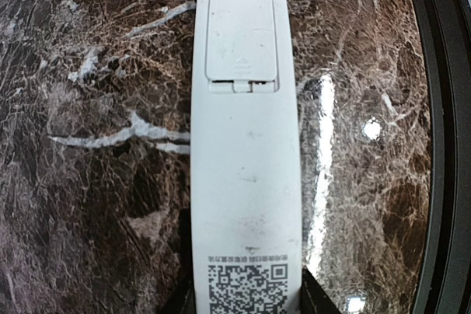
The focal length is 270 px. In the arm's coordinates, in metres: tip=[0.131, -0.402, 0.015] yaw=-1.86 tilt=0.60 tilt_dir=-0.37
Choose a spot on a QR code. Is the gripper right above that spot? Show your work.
QR code: at (247, 295)
Going straight down, the gripper lands at: (248, 283)
Offset right in the picture ~ -0.001 m
Offset up in the picture ~ 0.001 m
Picture right, in the arm's axes = (cos(yaw), sin(yaw)) = (cos(-1.86), sin(-1.86)) = (-0.285, -0.958)
Picture up, in the arm's axes = (-sin(yaw), cos(yaw)) = (0.958, -0.285)
Move = offset right * picture right + offset up * picture up = -0.001 * (-0.285, -0.958) + 0.001 * (0.958, -0.285) = (0.001, 0.001) m
Target = tip + move = (0.131, -0.402) + (0.001, 0.001) = (0.132, -0.401) m
Length of the move = sqrt(0.001**2 + 0.001**2) = 0.001 m
Lined up (within 0.02 m)? 0.001 < 0.02, so yes
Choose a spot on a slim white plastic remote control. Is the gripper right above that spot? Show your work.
Slim white plastic remote control: at (245, 148)
Going straight down, the gripper lands at: (248, 283)
Offset right in the picture ~ -0.001 m
Offset up in the picture ~ 0.049 m
Picture right, in the arm's axes = (cos(yaw), sin(yaw)) = (cos(-1.86), sin(-1.86)) = (-0.285, -0.958)
Picture up, in the arm's axes = (-sin(yaw), cos(yaw)) = (0.958, -0.285)
Move = offset right * picture right + offset up * picture up = -0.001 * (-0.285, -0.958) + 0.049 * (0.958, -0.285) = (0.047, -0.013) m
Target = tip + move = (0.131, -0.402) + (0.047, -0.013) = (0.178, -0.415) m
Length of the move = sqrt(0.047**2 + (-0.013)**2) = 0.049 m
Lined up (within 0.02 m)? 0.049 >= 0.02, so no
